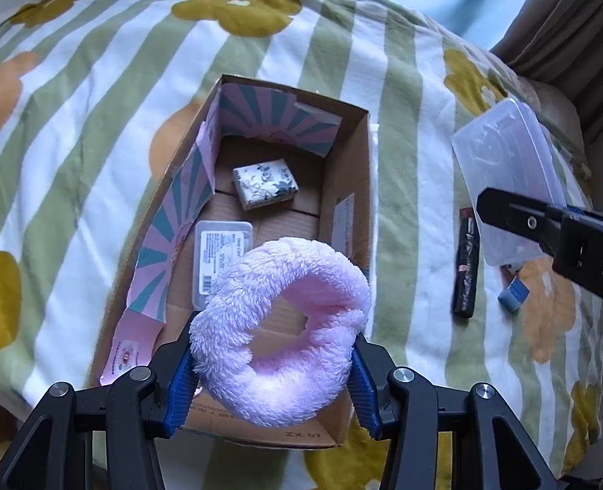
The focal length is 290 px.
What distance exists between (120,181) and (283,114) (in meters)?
0.206

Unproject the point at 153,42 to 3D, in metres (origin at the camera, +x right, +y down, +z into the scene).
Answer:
(-0.236, -0.342, 0.350)

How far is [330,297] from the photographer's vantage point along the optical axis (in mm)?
103

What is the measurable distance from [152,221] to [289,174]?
175 millimetres

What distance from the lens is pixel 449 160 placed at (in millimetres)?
422

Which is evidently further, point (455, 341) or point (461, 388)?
point (455, 341)

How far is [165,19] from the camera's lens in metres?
0.367

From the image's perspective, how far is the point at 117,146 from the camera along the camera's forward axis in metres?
0.297

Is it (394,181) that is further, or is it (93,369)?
(394,181)

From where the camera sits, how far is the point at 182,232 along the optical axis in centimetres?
26.3

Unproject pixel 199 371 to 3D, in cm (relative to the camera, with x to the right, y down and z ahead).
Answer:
(-3.4, 4.3, 8.7)

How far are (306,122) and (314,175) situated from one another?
0.068m

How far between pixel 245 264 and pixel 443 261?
13.98 inches

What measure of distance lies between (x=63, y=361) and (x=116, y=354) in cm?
11.9

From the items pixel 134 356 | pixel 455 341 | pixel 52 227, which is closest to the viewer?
pixel 134 356

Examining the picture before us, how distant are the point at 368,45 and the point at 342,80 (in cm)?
12.3

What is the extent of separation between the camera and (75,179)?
27.0 cm

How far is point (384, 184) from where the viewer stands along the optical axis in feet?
1.262

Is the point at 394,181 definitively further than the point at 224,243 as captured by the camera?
Yes

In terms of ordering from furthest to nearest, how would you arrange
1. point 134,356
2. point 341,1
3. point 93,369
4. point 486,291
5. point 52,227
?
point 341,1
point 486,291
point 52,227
point 134,356
point 93,369

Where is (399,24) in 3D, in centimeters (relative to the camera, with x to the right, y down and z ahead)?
(23.8, -49.9, 49.5)

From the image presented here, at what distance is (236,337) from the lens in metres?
0.086

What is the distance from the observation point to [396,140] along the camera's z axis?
0.413m
